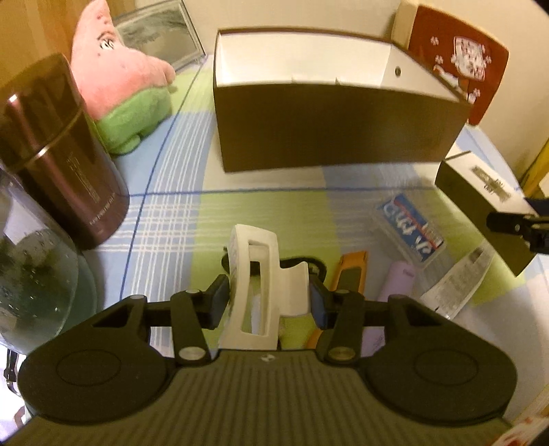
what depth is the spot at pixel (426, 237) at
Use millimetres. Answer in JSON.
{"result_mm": 224}

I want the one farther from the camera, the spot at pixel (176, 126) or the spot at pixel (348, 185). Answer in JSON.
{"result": "spot at pixel (176, 126)"}

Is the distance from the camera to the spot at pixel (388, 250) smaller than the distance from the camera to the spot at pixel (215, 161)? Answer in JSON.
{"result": true}

